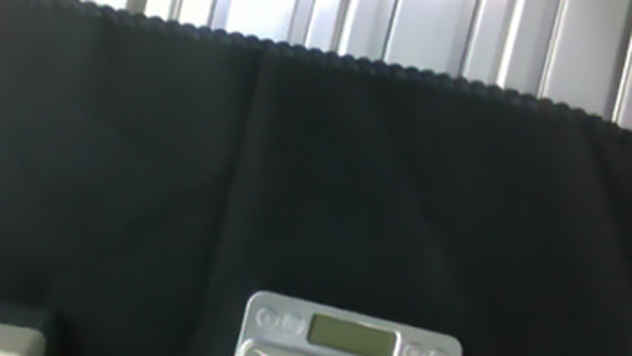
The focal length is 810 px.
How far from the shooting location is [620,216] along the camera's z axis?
1.358 feet

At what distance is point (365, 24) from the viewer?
1.302 ft

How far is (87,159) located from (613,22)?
26.4 centimetres

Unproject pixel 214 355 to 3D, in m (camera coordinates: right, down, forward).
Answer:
(-0.049, 0.085, 0.389)

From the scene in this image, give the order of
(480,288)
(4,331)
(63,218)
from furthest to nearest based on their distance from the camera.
(480,288)
(63,218)
(4,331)

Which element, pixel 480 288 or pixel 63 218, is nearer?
pixel 63 218

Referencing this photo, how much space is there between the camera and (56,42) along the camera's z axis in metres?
0.373

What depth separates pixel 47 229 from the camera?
1.232 feet

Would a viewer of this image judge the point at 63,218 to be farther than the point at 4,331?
Yes

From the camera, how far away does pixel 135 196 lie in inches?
15.01

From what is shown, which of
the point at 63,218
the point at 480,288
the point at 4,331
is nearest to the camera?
the point at 4,331

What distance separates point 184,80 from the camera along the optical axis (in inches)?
15.06

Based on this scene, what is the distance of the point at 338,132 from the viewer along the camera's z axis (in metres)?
0.394

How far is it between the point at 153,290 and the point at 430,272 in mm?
134

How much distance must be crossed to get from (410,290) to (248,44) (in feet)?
0.466

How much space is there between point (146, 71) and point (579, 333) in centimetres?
24.5

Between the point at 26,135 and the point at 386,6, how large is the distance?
0.606 feet

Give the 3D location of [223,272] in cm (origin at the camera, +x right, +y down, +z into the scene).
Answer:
(-4.4, 4.5, 38.9)

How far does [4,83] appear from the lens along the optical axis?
37.0 centimetres

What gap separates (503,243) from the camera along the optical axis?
40.7 cm

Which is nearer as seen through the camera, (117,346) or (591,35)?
(117,346)

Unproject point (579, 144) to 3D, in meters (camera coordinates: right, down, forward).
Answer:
(0.125, -0.016, 0.409)

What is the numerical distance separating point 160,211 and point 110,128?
0.046 meters
